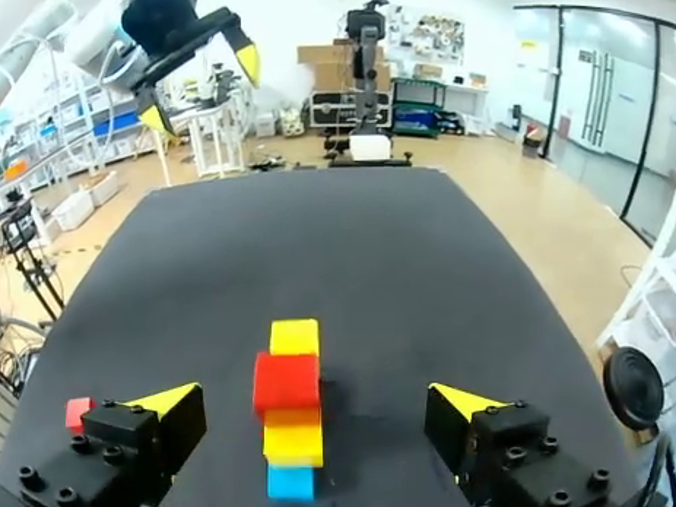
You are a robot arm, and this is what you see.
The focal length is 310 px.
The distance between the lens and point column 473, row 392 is 23.9 centimetres.
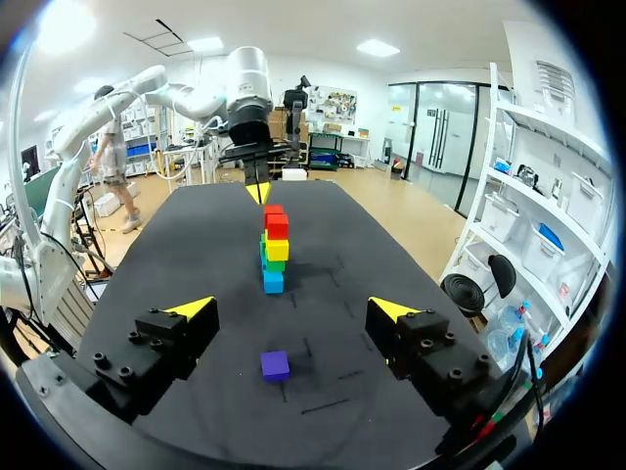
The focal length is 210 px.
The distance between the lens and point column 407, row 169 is 398.3 centimetres.
